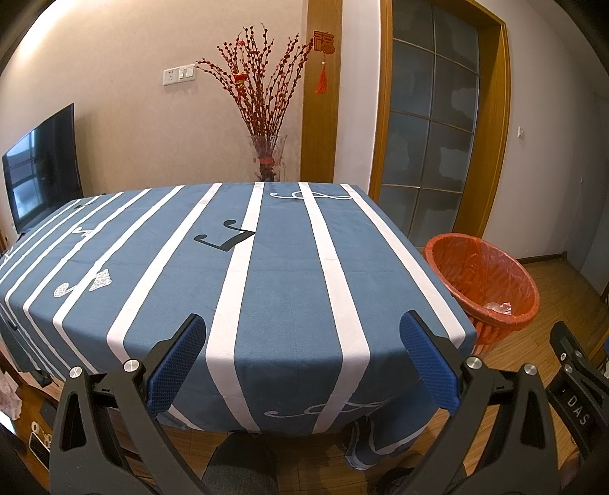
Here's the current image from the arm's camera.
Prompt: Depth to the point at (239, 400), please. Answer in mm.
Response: 230 millimetres

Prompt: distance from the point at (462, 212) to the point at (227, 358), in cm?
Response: 195.3 centimetres

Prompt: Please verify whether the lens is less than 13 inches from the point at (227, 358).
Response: Yes

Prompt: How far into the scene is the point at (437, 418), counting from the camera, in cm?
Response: 68.2 centimetres

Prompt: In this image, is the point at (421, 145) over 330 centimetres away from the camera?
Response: No

